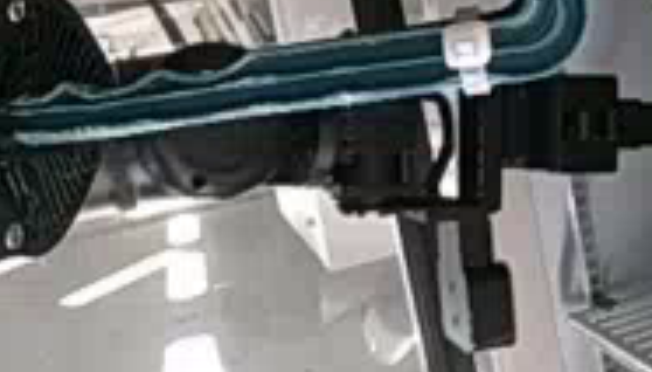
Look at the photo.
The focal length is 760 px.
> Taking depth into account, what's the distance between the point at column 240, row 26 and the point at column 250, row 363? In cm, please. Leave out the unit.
32.6
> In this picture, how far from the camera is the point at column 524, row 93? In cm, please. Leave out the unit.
41.8
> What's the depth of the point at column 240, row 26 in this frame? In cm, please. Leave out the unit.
71.8
